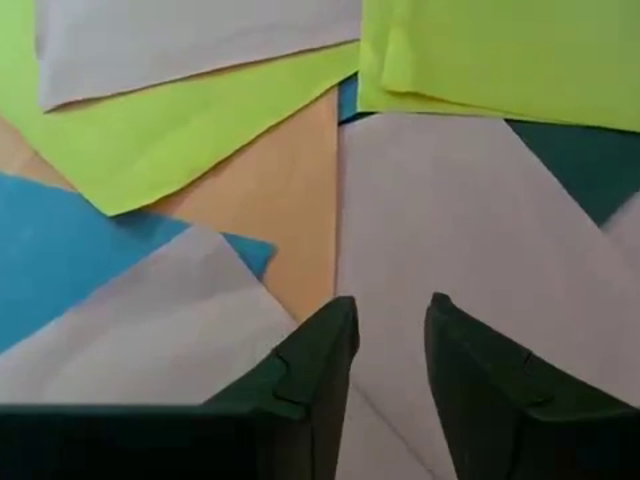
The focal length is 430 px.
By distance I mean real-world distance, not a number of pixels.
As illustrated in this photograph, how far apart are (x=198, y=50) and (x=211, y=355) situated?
0.207 meters

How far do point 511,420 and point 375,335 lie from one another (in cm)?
11.8

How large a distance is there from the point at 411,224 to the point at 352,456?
0.345 feet

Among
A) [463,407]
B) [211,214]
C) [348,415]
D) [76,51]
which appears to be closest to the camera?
[463,407]

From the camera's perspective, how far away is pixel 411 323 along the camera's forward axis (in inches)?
6.99

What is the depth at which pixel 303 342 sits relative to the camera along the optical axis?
7.9 cm

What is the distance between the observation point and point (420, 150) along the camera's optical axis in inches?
9.17

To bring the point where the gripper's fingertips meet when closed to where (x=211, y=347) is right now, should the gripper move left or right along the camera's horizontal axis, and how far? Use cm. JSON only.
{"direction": "left", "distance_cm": 5.9}

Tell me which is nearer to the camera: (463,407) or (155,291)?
(463,407)

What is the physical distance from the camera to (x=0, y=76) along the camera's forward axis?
275 mm

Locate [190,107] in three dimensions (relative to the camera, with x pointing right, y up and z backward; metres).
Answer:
(-0.075, 0.077, -0.254)

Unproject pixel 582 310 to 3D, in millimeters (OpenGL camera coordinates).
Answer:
(113, -30, -179)

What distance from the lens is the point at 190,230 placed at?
199 millimetres

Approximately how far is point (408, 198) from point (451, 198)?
0.022 m

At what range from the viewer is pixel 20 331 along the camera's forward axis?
0.181 metres

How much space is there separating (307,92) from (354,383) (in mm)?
172

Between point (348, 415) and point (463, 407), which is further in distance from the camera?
point (348, 415)

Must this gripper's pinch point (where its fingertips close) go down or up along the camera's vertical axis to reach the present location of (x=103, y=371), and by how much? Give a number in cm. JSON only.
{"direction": "down", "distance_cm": 3.1}

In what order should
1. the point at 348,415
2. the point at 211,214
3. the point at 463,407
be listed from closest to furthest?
the point at 463,407 → the point at 348,415 → the point at 211,214

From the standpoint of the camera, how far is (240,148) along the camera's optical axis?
0.235 metres

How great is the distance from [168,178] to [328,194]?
8.1 cm

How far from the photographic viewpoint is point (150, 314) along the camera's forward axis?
18.2cm

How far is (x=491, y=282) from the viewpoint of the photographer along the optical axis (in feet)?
0.615

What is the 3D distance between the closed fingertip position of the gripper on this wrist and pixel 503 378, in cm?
4.6

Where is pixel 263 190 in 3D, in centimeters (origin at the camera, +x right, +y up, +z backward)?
(-2.8, 2.5, -21.8)

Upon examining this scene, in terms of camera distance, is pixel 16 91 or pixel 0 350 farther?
pixel 16 91

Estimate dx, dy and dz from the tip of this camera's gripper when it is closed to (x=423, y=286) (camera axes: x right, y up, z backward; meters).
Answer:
(0.029, 0.000, -0.078)
